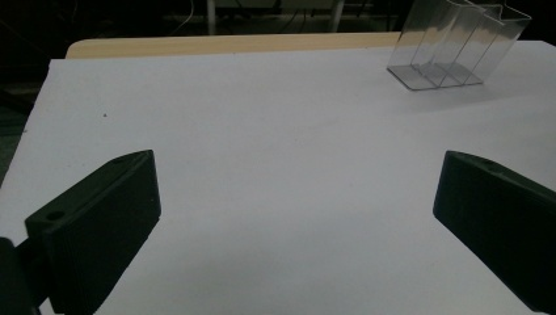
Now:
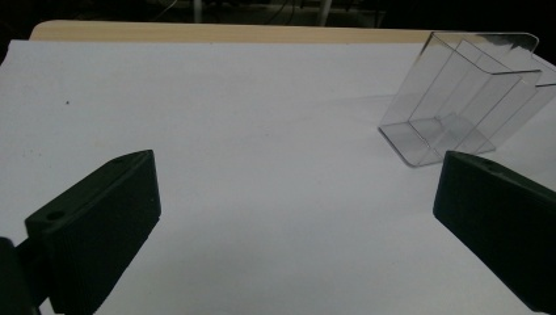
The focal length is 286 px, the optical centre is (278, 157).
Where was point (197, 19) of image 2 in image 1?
[211, 31]
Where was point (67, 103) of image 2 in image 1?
[104, 115]
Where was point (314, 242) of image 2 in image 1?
[349, 243]
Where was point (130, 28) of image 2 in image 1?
[156, 43]
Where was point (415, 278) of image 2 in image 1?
[454, 279]
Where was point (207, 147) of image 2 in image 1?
[238, 153]
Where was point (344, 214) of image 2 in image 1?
[377, 216]
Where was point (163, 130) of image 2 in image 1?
[194, 138]
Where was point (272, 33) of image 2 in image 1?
[290, 41]
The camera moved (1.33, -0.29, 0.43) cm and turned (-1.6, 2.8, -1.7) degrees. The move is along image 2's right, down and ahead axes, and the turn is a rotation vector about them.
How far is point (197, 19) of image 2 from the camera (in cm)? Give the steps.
Same point in image 1: (211, 31)
Lens distortion: small
Without the rotation = (211, 31) rotated by (1.6, -2.8, 1.7) degrees = (199, 17)
Parallax in x = 199 - 197 = 2 px, too small to triangulate
Depth ≈ 154.9 cm
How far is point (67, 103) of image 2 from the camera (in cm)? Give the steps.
Same point in image 1: (104, 115)
Lens distortion: small
Without the rotation = (104, 115) rotated by (1.6, -2.8, 1.7) degrees = (85, 100)
Parallax in x = 85 - 67 = 18 px
Pixels from centre = 85 - 278 = -193 px
Depth = (focal length × move right - pixels from centre × move ahead) / parallax = (286 × 1.33 - (-193) × 0.43) / 18 = (380.38 - (-82.99)) / 18 = 463.37 / 18 = 25.7 cm
